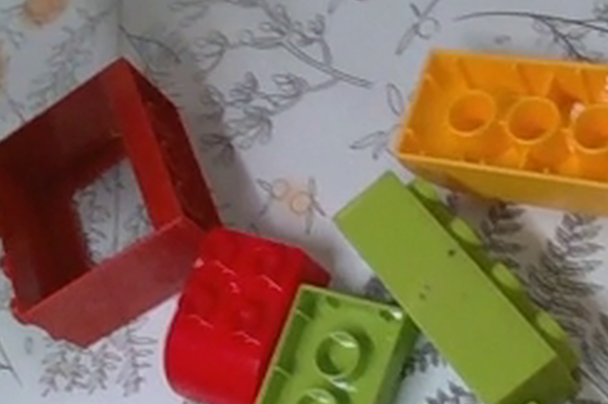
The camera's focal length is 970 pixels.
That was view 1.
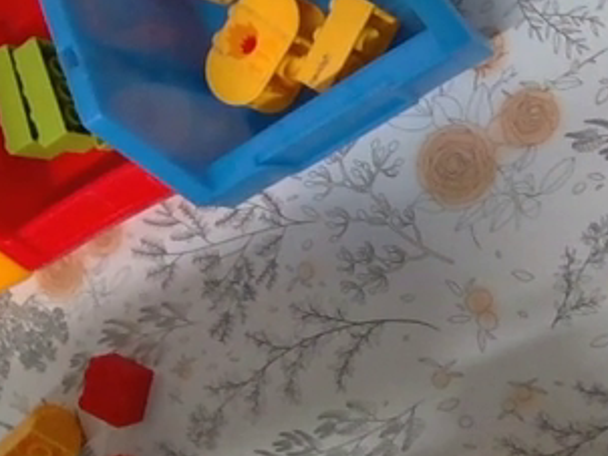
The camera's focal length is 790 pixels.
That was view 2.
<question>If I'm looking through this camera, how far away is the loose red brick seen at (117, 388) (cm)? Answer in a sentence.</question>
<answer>From where the picture was taken, the loose red brick seen at (117, 388) is about 43.8 centimetres away.</answer>
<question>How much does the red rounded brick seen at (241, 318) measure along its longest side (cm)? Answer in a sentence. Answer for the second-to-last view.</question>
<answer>The overall length of the red rounded brick seen at (241, 318) works out to 4.8 centimetres.</answer>
